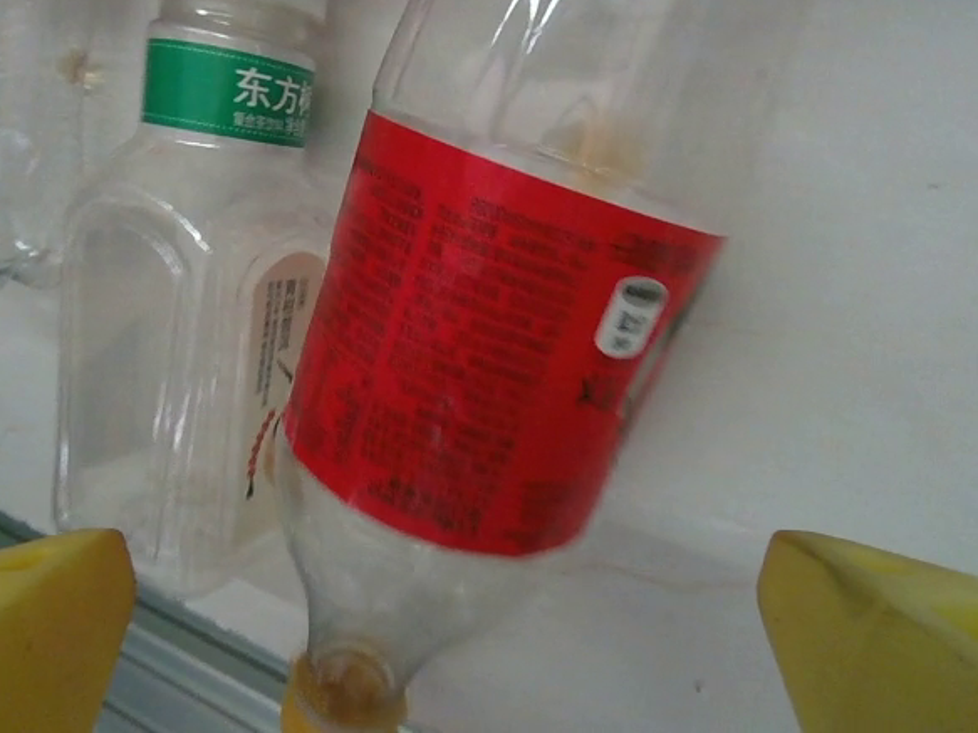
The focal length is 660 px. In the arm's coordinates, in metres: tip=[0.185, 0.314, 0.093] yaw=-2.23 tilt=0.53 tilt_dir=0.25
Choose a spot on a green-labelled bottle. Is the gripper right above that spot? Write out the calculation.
Green-labelled bottle: at (192, 363)
Where the gripper would land: (487, 521)
Error right in the picture ~ -0.078 m
Error up in the picture ~ 0.016 m
Picture right, in the arm's axes = (cos(yaw), sin(yaw)) = (cos(-2.23), sin(-2.23)) = (-0.612, -0.790)
Picture up, in the arm's axes = (-sin(yaw), cos(yaw)) = (0.790, -0.612)
Move = error right * picture right + error up * picture up = -0.078 * (-0.612, -0.790) + 0.016 * (0.790, -0.612) = (0.060, 0.052) m
Target = tip + move = (0.185, 0.314) + (0.060, 0.052) = (0.245, 0.366) m
Length of the move = sqrt(0.060**2 + 0.052**2) = 0.079 m
Lined up (within 0.02 m)? 0.079 >= 0.02, so no
